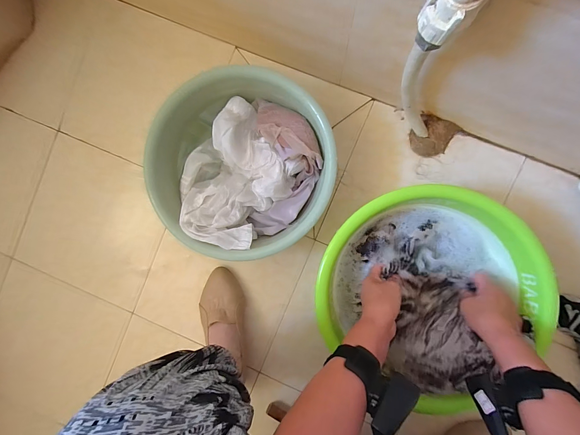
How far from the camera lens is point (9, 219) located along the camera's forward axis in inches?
23.82

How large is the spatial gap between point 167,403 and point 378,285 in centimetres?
31.3

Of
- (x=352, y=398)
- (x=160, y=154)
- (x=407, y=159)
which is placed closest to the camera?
(x=352, y=398)

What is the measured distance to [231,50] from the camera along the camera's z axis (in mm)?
570

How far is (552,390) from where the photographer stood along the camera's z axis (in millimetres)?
292

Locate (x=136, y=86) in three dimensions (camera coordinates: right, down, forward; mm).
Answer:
(-318, -272, 568)

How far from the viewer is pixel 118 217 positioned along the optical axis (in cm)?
59.2

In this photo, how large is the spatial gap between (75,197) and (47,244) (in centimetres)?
13.1

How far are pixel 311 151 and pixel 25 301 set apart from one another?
2.324 ft

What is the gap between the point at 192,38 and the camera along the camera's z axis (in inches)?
22.15

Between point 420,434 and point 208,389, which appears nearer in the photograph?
point 208,389

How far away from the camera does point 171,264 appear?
58.1 cm

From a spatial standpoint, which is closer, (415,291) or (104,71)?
(415,291)

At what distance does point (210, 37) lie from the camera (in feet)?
1.832

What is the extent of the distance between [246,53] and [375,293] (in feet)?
1.700

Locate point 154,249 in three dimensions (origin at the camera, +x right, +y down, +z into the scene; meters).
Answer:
(-0.292, 0.069, 0.588)

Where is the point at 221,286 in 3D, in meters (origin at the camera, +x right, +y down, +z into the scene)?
(-0.137, 0.138, 0.545)

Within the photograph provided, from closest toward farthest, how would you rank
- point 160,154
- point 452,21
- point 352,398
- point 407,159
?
point 452,21
point 352,398
point 160,154
point 407,159

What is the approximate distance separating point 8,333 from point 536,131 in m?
1.098

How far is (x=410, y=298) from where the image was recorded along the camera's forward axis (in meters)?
0.447

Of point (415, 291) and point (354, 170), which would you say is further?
point (354, 170)

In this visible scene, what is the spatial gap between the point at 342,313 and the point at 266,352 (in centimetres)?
19.7

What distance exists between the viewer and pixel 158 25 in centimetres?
56.6
